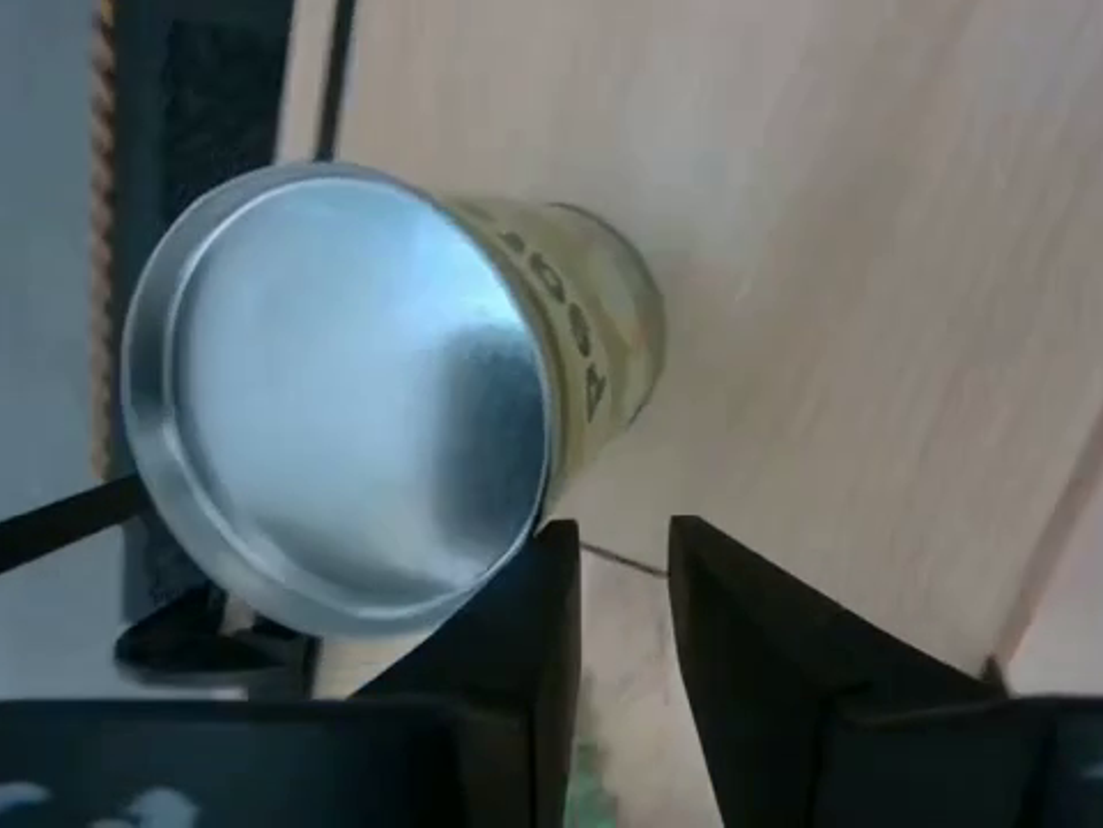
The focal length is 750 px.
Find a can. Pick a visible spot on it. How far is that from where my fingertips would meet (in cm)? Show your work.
Where the fingertips would meet: at (618, 552), depth ≈ 11.0 cm
Can: at (396, 336), depth ≈ 10.0 cm
Forward = object depth − fingertip depth = 10.0 − 11.0 = -1.0 cm
Right of the fingertips ≈ -3.1 cm
Down from the fingertips ≈ -3.0 cm
Total distance = √(forward² + right² + down²) = √((-1.0)² + (-3.1)² + (-3.0)²) = 4.4 cm
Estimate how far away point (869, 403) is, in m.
0.174
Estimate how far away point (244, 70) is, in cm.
53.4
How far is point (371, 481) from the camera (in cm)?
10.6
